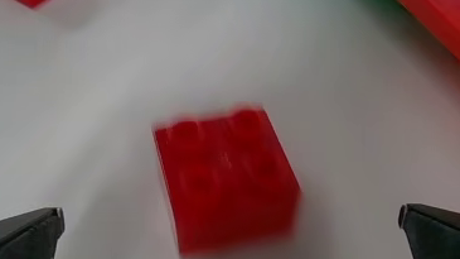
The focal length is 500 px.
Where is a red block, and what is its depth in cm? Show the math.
Pixel: (231, 181)
Opposite edges: (217, 116), (244, 243)
Apparent size = √((244 − 217)² + (243 − 116)²) = 130 px
Real size ≈ 3.4 cm
Distance from the camera = focal length × real size / apparent size = 500 × 3.4 / 130 = 13.1 cm
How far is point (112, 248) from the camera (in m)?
0.130
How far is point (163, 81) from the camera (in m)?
0.168
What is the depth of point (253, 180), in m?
0.121
